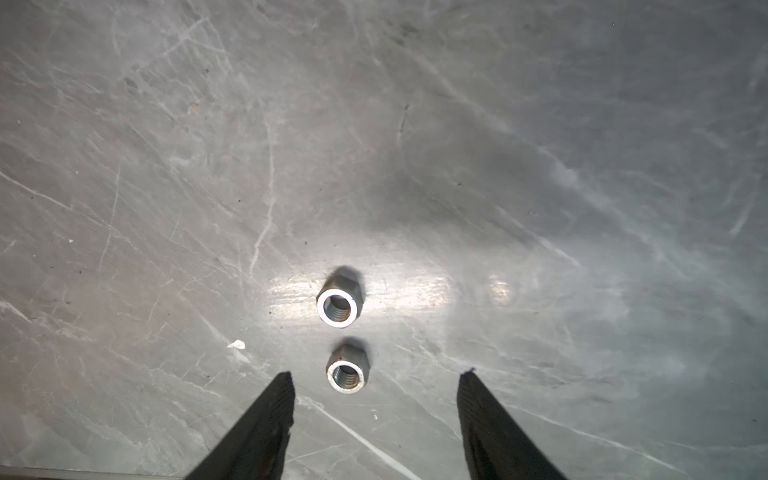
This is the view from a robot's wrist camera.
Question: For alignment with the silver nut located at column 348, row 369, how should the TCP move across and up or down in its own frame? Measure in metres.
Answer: 0.02 to the left and 0.06 down

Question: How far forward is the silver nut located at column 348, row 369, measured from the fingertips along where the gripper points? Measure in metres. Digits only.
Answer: 0.06

